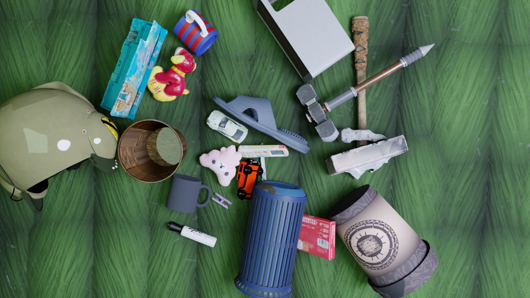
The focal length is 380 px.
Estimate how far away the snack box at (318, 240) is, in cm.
91.7
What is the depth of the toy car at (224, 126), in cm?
93.2
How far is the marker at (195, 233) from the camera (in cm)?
94.9
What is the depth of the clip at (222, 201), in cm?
95.3
